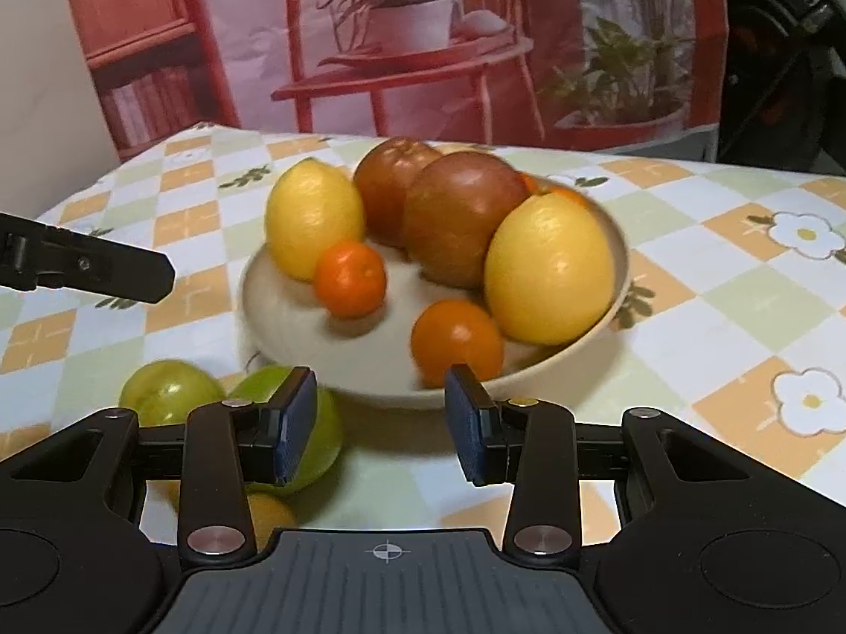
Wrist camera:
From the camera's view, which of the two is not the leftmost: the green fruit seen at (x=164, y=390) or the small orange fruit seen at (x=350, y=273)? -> the small orange fruit
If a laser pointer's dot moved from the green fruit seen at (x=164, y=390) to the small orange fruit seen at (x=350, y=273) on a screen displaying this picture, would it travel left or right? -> right
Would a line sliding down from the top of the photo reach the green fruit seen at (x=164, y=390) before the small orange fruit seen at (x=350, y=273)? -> no
